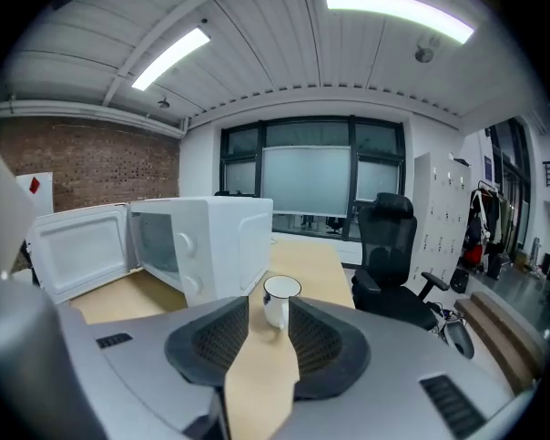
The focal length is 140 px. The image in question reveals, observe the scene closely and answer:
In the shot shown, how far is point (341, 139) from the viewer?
2.358 metres

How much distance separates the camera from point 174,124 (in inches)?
101.31

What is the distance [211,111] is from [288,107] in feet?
5.370

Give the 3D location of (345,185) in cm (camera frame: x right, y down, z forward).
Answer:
(129.0, -64.1, 239.1)

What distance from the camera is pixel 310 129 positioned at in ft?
8.146

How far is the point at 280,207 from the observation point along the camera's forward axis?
2.795 meters

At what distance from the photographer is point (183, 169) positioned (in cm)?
297.8

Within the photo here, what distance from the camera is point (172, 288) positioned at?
36.1 centimetres

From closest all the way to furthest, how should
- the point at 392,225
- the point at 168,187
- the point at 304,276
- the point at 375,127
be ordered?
the point at 304,276
the point at 392,225
the point at 375,127
the point at 168,187

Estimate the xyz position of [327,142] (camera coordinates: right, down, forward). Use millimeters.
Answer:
(1012, -1490, 2439)

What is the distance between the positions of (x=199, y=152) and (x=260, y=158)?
144.7 centimetres

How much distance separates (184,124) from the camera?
8.353 ft

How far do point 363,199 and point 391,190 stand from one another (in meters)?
0.558

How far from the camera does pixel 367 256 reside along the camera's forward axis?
3.052 ft

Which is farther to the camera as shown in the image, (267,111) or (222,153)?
(222,153)

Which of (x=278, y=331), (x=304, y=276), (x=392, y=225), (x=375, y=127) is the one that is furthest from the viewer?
(x=375, y=127)

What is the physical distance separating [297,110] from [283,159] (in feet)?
3.131

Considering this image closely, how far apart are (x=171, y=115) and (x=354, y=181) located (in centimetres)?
405.9

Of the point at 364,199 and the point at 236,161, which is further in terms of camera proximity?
the point at 236,161

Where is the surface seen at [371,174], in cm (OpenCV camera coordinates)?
(173.4, -83.7, 221.7)

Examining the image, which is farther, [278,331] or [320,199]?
[320,199]

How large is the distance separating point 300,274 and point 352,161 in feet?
8.173

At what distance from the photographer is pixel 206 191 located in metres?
2.860
